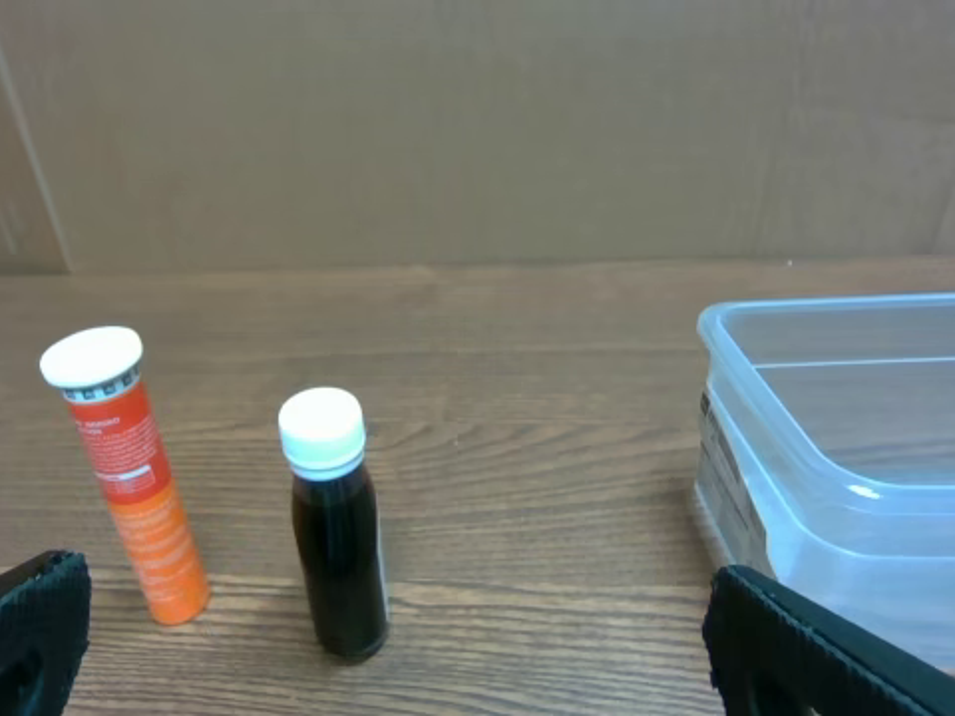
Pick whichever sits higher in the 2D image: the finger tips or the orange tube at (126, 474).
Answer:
the orange tube at (126, 474)
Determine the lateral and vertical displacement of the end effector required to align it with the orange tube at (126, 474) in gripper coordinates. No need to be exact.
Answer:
left by 101 mm, then down by 73 mm
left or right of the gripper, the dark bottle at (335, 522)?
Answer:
left
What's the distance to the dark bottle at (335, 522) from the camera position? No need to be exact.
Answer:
approx. 229 mm
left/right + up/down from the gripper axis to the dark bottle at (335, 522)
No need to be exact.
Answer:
left by 22 mm, then down by 80 mm
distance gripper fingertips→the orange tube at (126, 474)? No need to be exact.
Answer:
approx. 178 mm
